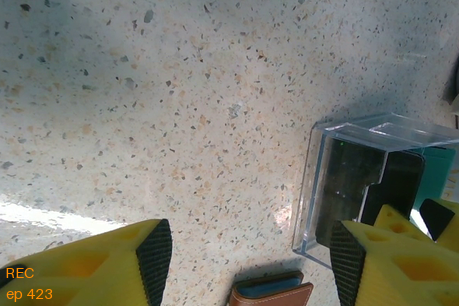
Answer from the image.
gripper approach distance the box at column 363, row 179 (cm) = 9.1
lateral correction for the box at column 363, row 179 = right
